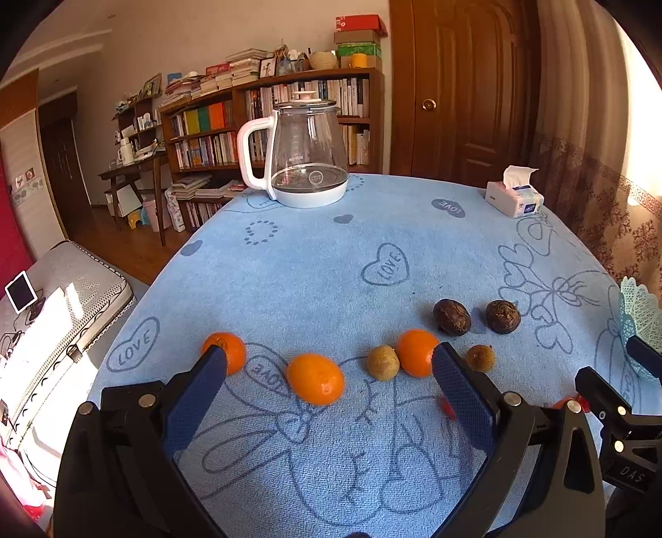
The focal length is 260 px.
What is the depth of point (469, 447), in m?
0.134
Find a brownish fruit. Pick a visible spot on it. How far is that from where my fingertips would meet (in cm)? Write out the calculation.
Where the fingertips would meet: at (328, 339), depth ≈ 13.1 cm
Brownish fruit: at (382, 363), depth ≈ 18.2 cm
Forward = object depth - fingertip depth = 18.2 - 13.1 = 5.1 cm
Right of the fingertips ≈ 4.1 cm
Down from the fingertips ≈ 3.4 cm
Distance = √(forward² + right² + down²) = √(5.1² + 4.1² + 3.4²) = 7.4 cm
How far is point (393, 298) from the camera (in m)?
0.264
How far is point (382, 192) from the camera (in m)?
0.478
